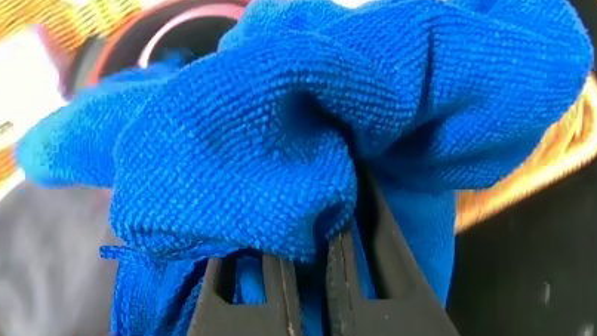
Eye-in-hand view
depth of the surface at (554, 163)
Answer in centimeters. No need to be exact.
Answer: 27
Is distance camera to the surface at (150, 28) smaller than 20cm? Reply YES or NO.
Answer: NO
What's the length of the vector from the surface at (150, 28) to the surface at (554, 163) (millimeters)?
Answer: 244
